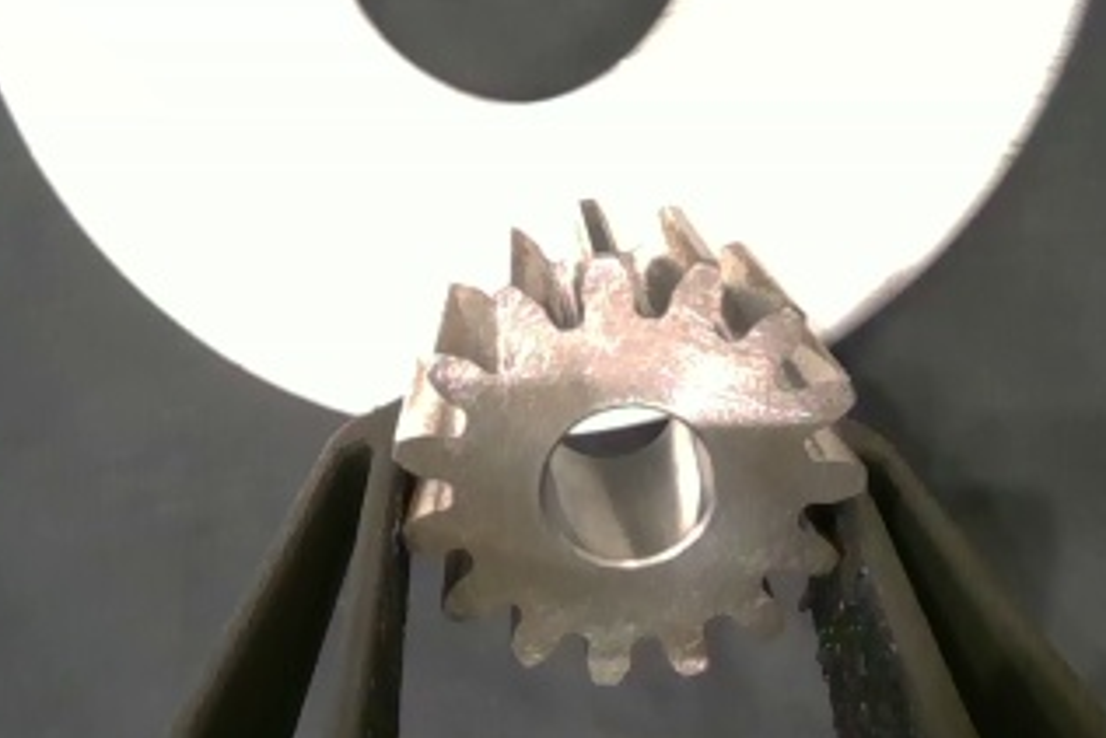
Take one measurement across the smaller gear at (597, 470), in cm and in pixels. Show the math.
True span ≈ 4.2 cm
Endpoints: (446, 605), (789, 301)
Span in the image = √((789 − 446)² + (605 − 301)²) = 458 px
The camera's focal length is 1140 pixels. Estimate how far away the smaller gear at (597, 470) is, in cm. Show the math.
Distance from the camera = focal length × true span ÷ span in the image = 1140 × 4.2 ÷ 458 = 10.5 cm
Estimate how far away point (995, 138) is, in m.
0.147
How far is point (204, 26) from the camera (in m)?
0.147
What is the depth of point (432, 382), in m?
0.100
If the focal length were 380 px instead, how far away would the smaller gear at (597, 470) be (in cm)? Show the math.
Distance from the camera = focal length × true span ÷ span in the image = 380 × 4.2 ÷ 458 = 3.5 cm
